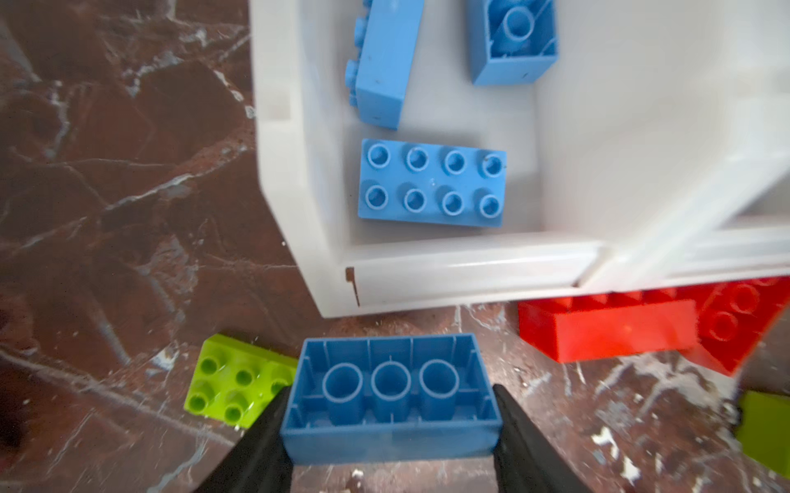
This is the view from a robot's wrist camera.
Operator: Find the distance between the red studded plastic brick at x=618, y=324 and the camera. [cm] A rough figure will do. Number only.
Robot: 12
Operator: Find the distance between the lime green studded plastic brick at x=242, y=374 and the camera. [cm] A rough figure will do. Number only.
Robot: 13
Operator: Find the distance between the blue lego at x=388, y=397 and the camera. [cm] A rough figure will do. Number only.
Robot: 8
Operator: Roughly how long would you say the blue lego at x=388, y=397 is? [cm] A rough figure will do. Number only.
Robot: 6
